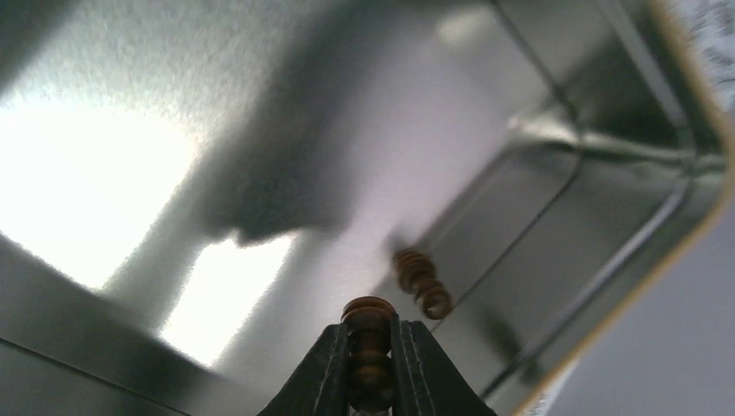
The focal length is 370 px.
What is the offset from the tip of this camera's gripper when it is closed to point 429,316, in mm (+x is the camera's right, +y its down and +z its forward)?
(18, 0, 25)

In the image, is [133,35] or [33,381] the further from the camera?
[33,381]

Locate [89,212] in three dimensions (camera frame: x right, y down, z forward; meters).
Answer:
(-0.084, 0.000, 0.110)

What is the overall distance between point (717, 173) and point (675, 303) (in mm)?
138

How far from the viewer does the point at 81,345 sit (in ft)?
0.40

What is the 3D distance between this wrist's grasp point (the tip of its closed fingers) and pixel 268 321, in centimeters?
5.8

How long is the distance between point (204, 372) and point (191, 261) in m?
0.05

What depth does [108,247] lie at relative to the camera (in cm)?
11.5

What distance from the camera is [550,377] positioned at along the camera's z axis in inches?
4.22

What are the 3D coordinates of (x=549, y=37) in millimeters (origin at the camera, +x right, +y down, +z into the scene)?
(58, -56, 120)

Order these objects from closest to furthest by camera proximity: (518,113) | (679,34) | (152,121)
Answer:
1. (679,34)
2. (152,121)
3. (518,113)

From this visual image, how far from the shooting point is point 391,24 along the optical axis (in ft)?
0.37

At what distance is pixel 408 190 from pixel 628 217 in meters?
0.07

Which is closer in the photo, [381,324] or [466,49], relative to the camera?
[381,324]

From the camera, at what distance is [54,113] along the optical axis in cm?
10.0

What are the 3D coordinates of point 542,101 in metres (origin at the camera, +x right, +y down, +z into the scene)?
(0.063, -0.040, 0.136)

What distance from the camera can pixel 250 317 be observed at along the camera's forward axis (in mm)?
135

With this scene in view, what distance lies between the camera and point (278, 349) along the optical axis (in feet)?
0.47

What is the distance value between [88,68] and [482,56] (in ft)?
0.38

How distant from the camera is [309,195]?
126 mm

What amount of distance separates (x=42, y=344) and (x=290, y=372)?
82 millimetres

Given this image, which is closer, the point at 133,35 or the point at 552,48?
the point at 133,35

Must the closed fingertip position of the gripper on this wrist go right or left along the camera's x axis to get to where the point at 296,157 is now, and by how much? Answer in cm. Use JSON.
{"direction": "left", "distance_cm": 2.5}

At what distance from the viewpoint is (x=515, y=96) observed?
0.13m

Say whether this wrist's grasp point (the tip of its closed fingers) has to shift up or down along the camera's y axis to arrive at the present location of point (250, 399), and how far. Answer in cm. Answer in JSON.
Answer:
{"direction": "down", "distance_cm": 4.1}

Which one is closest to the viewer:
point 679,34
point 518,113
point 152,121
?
point 679,34

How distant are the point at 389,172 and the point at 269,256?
0.05 metres
